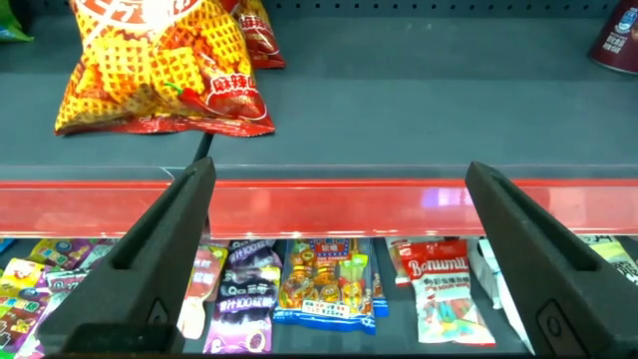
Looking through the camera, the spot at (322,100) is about 26.9cm away.
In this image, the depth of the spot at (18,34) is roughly 32.9cm.
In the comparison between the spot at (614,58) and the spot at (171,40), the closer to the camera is the spot at (171,40).
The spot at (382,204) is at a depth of 20.9cm.
